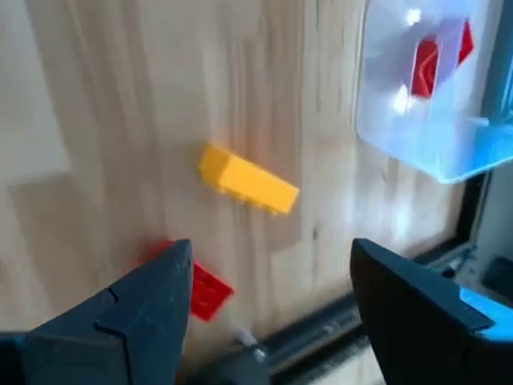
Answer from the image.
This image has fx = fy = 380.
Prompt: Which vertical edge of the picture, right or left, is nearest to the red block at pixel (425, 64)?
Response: right

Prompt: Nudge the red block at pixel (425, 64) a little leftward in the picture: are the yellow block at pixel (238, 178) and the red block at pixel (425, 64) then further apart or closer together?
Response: closer together

